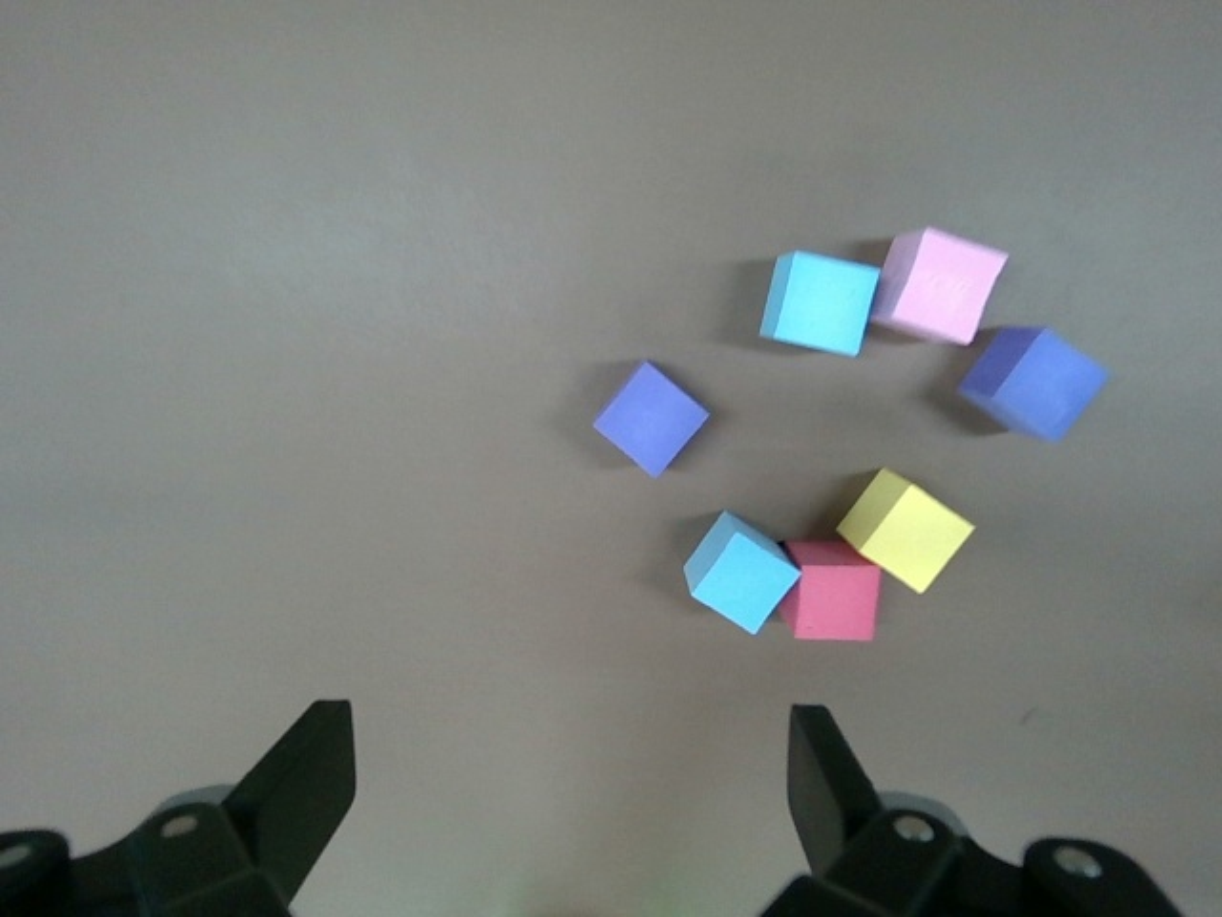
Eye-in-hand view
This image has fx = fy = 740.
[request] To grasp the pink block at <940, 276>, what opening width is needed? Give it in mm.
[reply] Looks like 77mm.
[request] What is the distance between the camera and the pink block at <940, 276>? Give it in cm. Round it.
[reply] 51cm or so.
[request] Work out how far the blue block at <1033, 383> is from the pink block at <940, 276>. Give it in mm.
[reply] It's about 103mm.
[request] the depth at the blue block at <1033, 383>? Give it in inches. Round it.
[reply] It's about 21in away.
